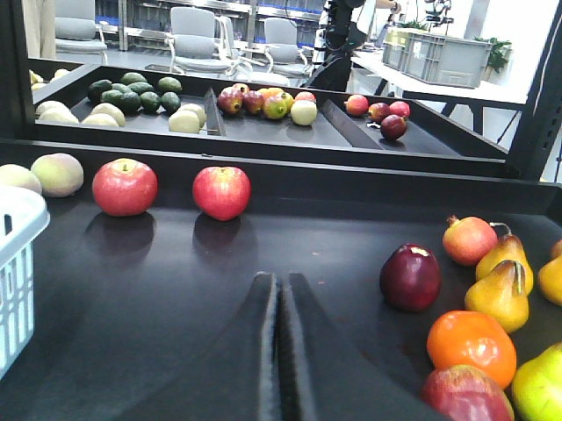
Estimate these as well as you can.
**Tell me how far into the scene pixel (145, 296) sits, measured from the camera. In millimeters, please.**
It's 543 mm away.

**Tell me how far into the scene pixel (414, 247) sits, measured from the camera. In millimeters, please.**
It's 574 mm away.

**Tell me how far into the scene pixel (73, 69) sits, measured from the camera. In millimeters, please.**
It's 1481 mm away.

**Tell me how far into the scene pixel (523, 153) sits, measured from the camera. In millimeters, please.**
It's 957 mm away.

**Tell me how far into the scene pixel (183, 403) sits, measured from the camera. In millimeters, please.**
It's 61 mm away.

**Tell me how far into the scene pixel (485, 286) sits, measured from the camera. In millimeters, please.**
It's 553 mm away.

